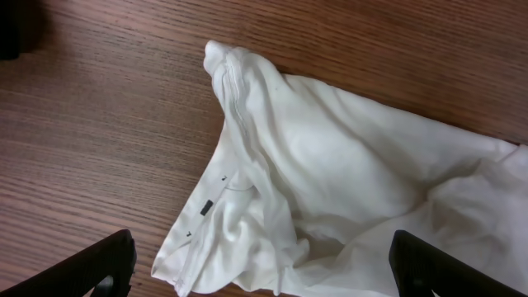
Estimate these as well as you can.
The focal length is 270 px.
Say whether the white garment @ column 336, row 170 is left of the gripper. (yes/no)
no
Moving forward 5 centimeters along where it's aimed, does the hand stay short of the white garment @ column 336, row 170? (yes/no)
yes
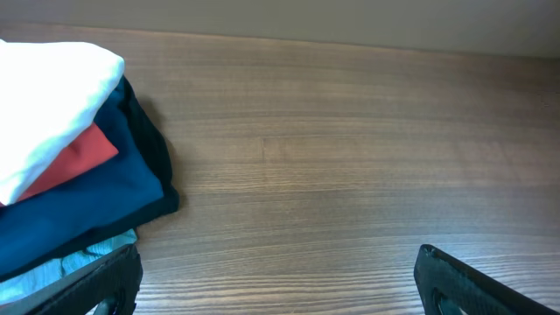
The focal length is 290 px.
Say whether the wrinkled cloth @ column 150, row 144 is left of the gripper. (yes/no)
yes
Moving forward 20 centimeters along where it's aimed, does the hand stay short of the wrinkled cloth @ column 150, row 144? (yes/no)
yes
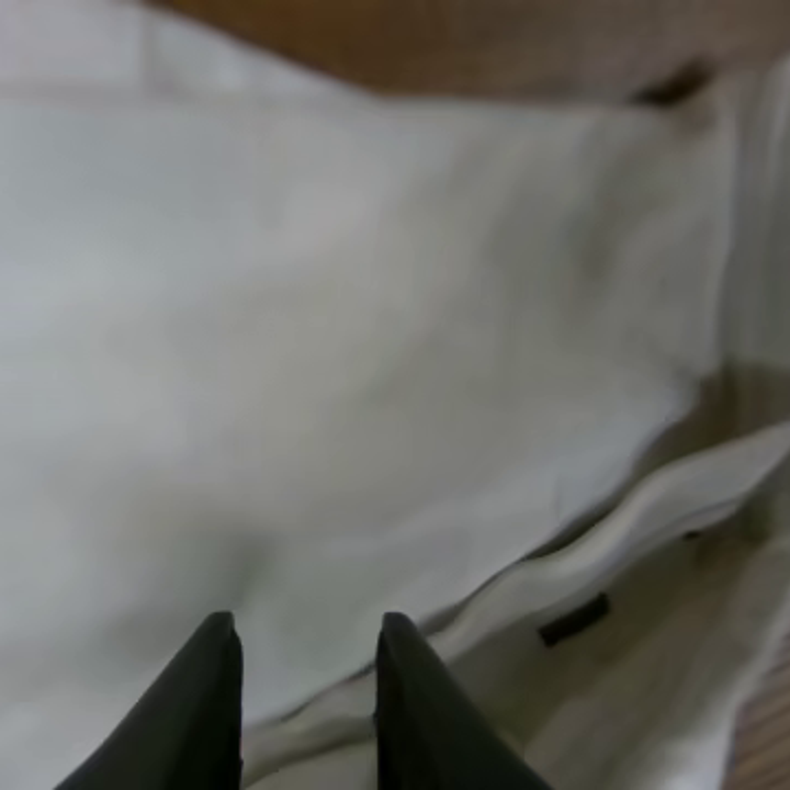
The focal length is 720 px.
Say whether the cloth @ column 102, row 363 is left of the gripper. (yes/no)
yes
Moving forward 3 centimeters along where it's aimed, does the hand stay short of the cloth @ column 102, row 363? (yes/no)
yes
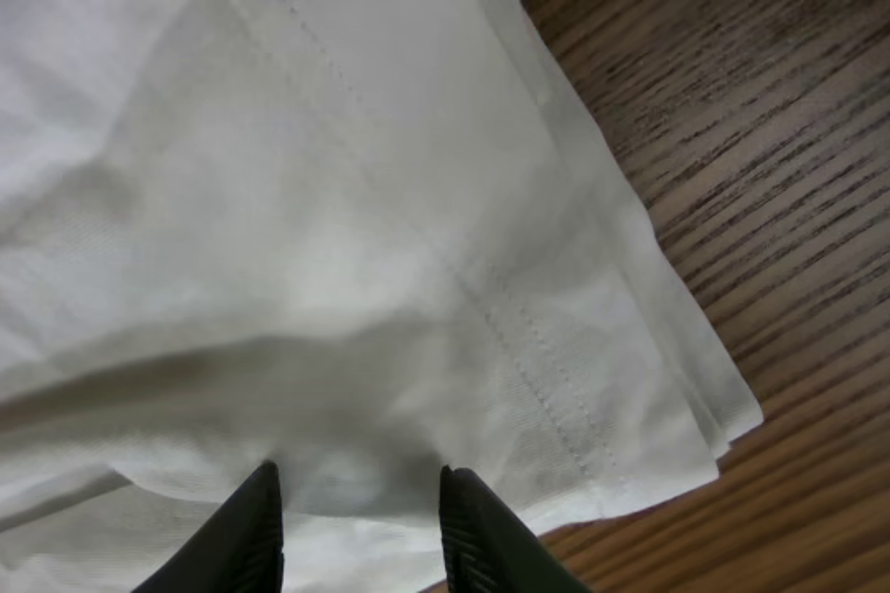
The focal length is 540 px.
Say whether the white cloth @ column 252, row 236 is left of the gripper. (yes/no)
yes
Moving forward 4 centimeters along where it's aimed, does the hand stay short of the white cloth @ column 252, row 236? (yes/no)
no
